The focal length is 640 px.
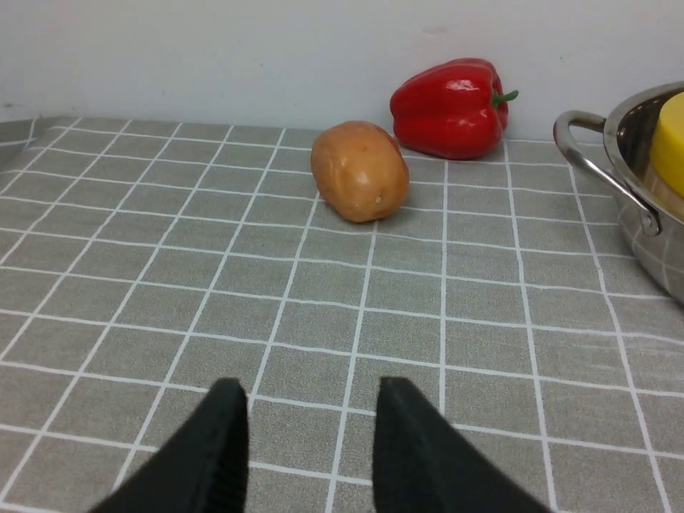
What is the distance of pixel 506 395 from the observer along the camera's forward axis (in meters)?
0.312

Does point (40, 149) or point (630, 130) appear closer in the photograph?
point (630, 130)

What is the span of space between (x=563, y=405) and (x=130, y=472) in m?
0.198

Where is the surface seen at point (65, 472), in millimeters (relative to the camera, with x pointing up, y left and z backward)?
(-91, 117, -265)

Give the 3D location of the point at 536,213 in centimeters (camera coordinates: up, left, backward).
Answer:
(2.9, -13.1, -44.5)

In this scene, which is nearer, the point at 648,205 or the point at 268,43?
the point at 648,205

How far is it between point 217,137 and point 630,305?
1.064 feet

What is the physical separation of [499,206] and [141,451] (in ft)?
0.945

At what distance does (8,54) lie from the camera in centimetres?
51.0

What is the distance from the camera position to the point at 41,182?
1.479ft

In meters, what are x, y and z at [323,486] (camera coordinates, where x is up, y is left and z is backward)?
(-0.096, 0.008, -0.267)

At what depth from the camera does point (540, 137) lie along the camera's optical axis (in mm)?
544

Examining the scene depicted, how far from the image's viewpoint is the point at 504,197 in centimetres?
45.9

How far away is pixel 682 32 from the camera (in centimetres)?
48.6

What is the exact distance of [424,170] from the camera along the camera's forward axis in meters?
0.488

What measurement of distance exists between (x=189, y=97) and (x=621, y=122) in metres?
0.325

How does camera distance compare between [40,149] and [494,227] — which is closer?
[494,227]

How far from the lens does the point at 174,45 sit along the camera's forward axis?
0.503 m

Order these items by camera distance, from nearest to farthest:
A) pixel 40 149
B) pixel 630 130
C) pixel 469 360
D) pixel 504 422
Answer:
pixel 504 422
pixel 469 360
pixel 630 130
pixel 40 149

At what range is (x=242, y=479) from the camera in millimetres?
104

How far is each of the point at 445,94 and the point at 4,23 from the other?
347mm

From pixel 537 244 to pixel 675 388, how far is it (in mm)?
124

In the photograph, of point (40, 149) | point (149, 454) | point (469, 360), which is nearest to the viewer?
point (149, 454)
